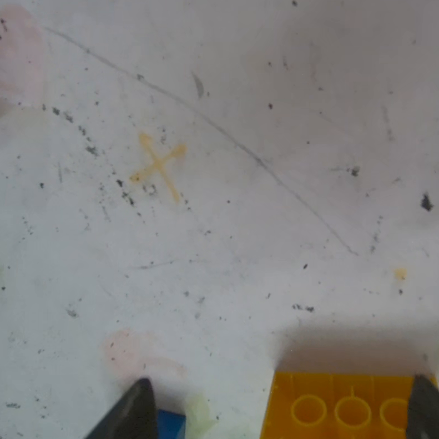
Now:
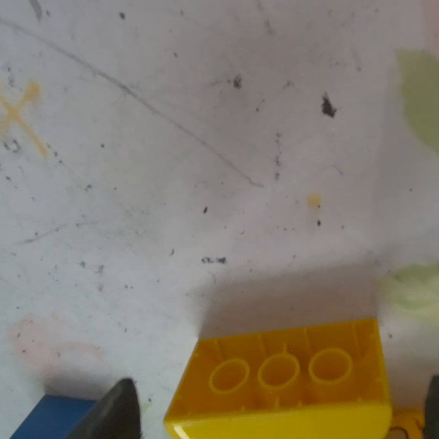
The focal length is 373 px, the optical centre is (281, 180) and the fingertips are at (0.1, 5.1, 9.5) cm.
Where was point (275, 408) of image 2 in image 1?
out of view
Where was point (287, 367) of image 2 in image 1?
[360, 409]
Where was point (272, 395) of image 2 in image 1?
[348, 434]
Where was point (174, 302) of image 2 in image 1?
[260, 337]
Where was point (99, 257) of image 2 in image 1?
[202, 290]
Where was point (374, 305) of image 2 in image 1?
[436, 366]
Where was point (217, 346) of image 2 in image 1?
[293, 381]
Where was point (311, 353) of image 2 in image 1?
[380, 400]
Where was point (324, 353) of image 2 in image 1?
[391, 402]
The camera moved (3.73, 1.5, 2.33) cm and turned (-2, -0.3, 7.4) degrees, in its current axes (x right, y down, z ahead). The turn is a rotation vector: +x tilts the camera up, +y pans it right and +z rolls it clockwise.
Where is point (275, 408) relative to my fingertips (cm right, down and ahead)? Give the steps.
Same point in image 1: out of view, so can't triangulate
Estimated depth ≈ 10.2 cm
Right of the camera ≈ -0.2 cm
Down from the camera ≈ 5.8 cm
From the fingertips = (right, down, depth) - fingertips = (-0.2, 5.8, 10.2) - (0.1, 5.1, 9.5) = (-0.3, 0.7, 0.7) cm
Between the fingers? yes
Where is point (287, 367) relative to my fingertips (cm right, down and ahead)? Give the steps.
Same point in image 1: (360, 409)
Lens distortion: small
With the camera's turn undone = (360, 409) rotated by (2, 0.3, -7.4) degrees = (388, 380)
Disparity in x = 388 - 287 = 101 px
Pixels from centre = 388 - 281 = 107 px
Depth = (focal length · move right - pixels from centre · move ahead) / disparity = (373 · 3.73 - 107 · 2.33) / 101 = (1391.29 - 249.31) / 101 = 1141.98 / 101 = 11.3 cm
Right of the camera ≈ 0.2 cm
Down from the camera ≈ 5.3 cm
From the fingertips = (right, down, depth) - fingertips = (0.2, 5.3, 11.3) - (0.1, 5.1, 9.5) = (0.1, 0.2, 1.8) cm
Between the fingers? no
